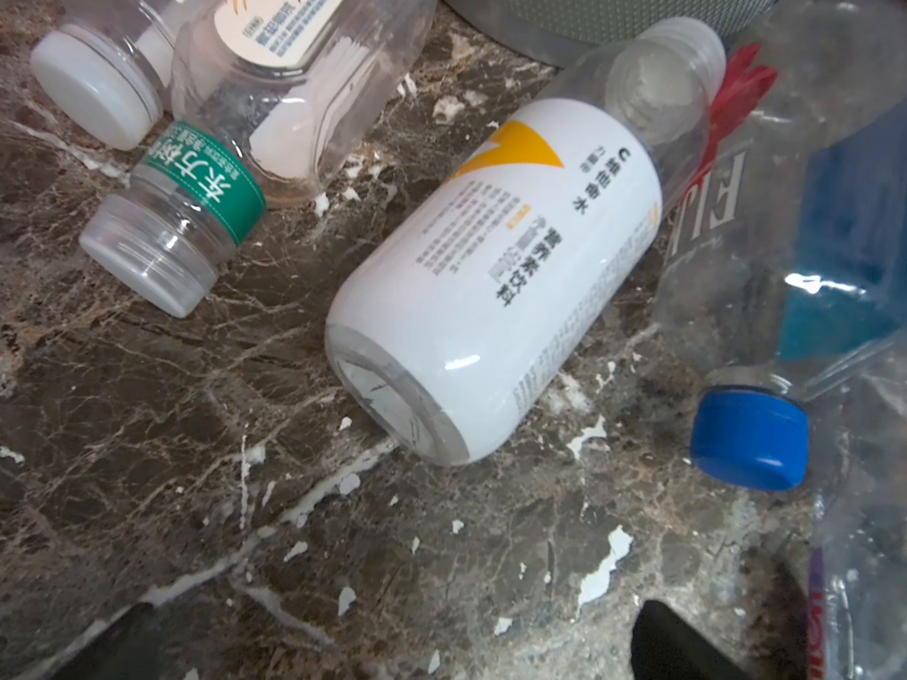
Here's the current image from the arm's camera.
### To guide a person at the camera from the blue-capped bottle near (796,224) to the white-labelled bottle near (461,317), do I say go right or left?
left

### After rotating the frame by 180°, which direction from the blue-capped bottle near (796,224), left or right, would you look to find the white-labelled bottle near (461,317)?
right

